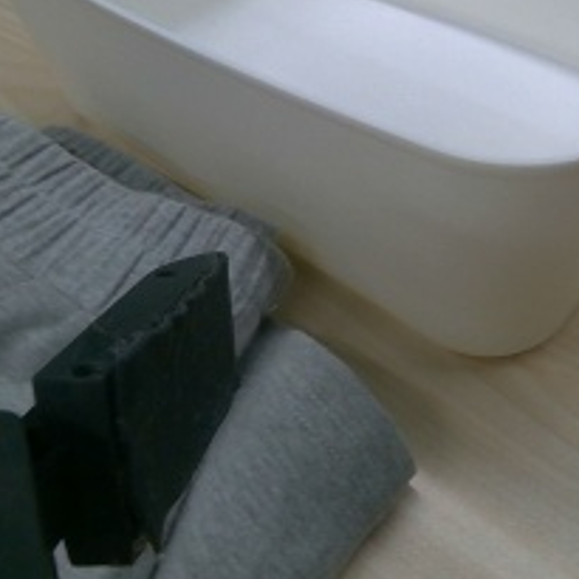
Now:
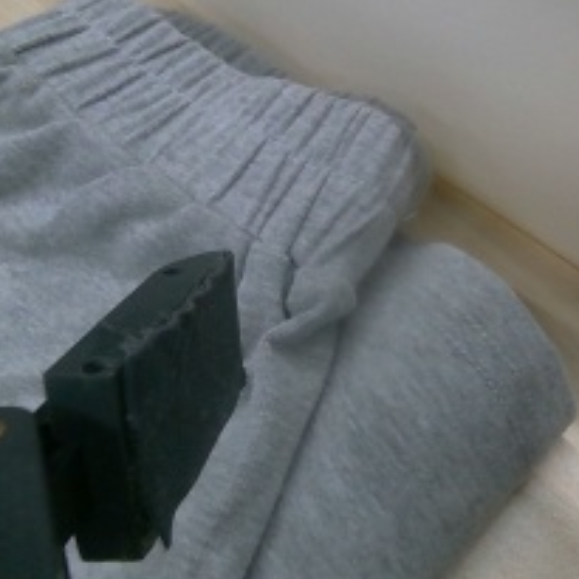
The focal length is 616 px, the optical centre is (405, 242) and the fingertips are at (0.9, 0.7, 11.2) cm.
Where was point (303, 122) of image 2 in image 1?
[175, 235]
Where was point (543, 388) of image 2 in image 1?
[380, 450]
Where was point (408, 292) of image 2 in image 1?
[267, 376]
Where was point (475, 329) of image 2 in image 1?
[318, 405]
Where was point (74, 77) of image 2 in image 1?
out of view
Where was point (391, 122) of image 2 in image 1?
[247, 233]
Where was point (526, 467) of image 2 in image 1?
[371, 517]
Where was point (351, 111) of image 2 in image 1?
[214, 224]
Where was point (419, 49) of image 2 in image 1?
[268, 169]
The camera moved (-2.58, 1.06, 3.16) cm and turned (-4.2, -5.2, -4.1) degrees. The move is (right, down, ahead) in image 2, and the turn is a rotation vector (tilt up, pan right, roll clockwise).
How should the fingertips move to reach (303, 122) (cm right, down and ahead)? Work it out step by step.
In image 1: (175, 235)
Lens distortion: small
Without the rotation = (175, 235) rotated by (4.2, 5.2, 4.1) degrees = (239, 176)
Shift in x = 239 - 303 = -64 px
Pixels from centre = 239 - 405 = -166 px
Depth = (focal length × move right - pixels from centre × move ahead) / shift = (616 × (-2.58) - (-166) × 3.16) / (-64) = (-1589.28 - (-524.56)) / (-64) = -1064.72 / (-64) = 16.6 cm
Right of the camera = (x - centre x) × depth / focal length = (303 - 405) × 16.6 / 616 = -2.7 cm
Down from the camera = (y - centre y) × depth / focal length = (122 - 242) × 16.6 / 616 = -3.2 cm
Offset = (right, down, depth) - fingertips = (-2.7, -3.2, 16.6) - (0.9, 0.7, 11.2) = (-3.6, -3.9, 5.4) cm
Between the fingers? no
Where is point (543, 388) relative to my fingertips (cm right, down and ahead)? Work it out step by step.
In image 1: (380, 450)
Lens distortion: small
Without the rotation = (380, 450) rotated by (4.2, 5.2, 4.1) degrees = (423, 400)
Shift in x = 423 - 543 = -120 px
Pixels from centre = 423 - 405 = 18 px
Depth = (focal length × move right - pixels from centre × move ahead) / shift = (616 × (-2.58) - 18 × 3.16) / (-120) = (-1589.28 - 56.88) / (-120) = -1646.16 / (-120) = 13.7 cm
Right of the camera = (x - centre x) × depth / focal length = (543 - 405) × 13.7 / 616 = 3.1 cm
Down from the camera = (y - centre y) × depth / focal length = (388 - 242) × 13.7 / 616 = 3.2 cm
Offset = (right, down, depth) - fingertips = (3.1, 3.2, 13.7) - (0.9, 0.7, 11.2) = (2.2, 2.5, 2.5) cm
Between the fingers? no
